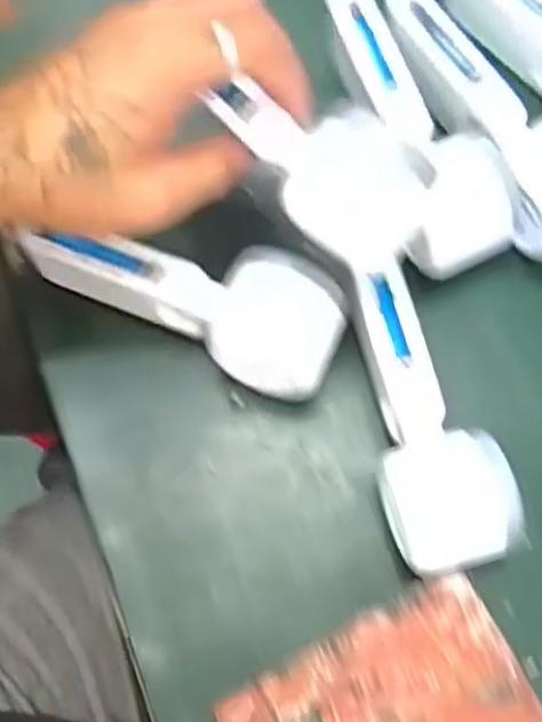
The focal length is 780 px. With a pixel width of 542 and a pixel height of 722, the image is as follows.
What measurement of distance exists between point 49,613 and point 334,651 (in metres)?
0.265

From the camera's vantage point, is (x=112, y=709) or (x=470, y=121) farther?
(x=112, y=709)

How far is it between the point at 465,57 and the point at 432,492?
0.245m

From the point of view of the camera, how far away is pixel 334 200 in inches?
15.74

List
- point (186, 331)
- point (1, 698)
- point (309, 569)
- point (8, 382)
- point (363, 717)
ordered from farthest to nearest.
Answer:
point (8, 382)
point (1, 698)
point (186, 331)
point (309, 569)
point (363, 717)

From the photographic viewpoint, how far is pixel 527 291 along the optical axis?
445mm

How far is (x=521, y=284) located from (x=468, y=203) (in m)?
0.063

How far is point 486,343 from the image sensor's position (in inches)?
18.11

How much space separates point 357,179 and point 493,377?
15.0cm

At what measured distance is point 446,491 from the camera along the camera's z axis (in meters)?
0.365

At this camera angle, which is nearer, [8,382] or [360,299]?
[360,299]

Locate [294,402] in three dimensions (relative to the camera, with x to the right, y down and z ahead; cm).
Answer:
(1.3, 2.3, 41.7)

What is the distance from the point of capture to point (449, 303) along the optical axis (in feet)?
1.502

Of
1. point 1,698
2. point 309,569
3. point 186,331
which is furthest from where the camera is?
point 1,698

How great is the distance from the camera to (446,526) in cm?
35.9

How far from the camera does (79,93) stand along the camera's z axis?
32.6 centimetres

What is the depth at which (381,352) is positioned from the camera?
384 mm

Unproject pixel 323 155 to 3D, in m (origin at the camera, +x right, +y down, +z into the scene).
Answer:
(0.026, -0.097, 0.387)

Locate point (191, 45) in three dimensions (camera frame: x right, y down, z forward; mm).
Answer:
(-31, -125, 332)

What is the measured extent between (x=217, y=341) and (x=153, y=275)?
0.149 feet

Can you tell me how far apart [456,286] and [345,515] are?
0.154 metres

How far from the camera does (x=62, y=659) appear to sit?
524mm

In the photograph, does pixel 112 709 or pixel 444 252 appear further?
pixel 112 709
